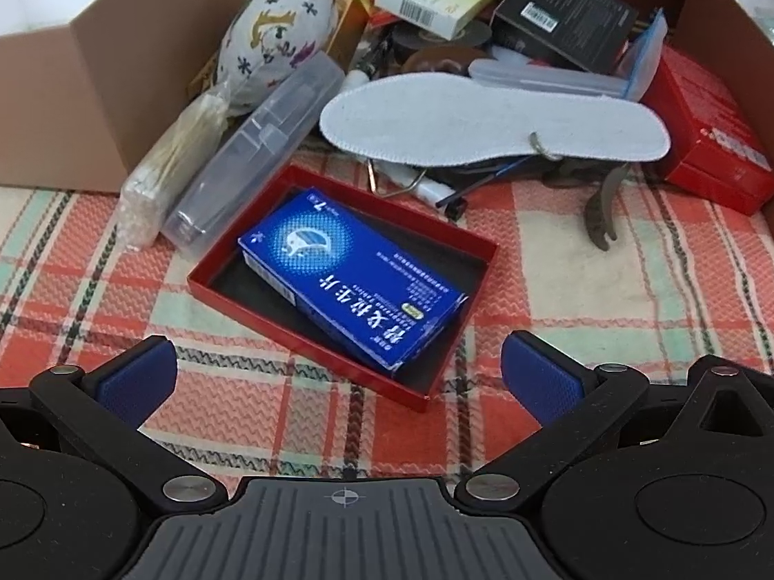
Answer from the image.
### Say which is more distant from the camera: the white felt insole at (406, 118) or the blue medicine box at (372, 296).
The white felt insole is deeper.

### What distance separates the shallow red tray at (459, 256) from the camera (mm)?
Estimated at 283 mm.

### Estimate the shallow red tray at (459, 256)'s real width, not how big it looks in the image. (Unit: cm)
Looks like 13.7 cm.

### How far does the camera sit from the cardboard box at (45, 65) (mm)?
I'd estimate 233 mm.

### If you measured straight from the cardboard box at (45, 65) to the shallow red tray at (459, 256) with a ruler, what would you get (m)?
Looks like 0.250 m.

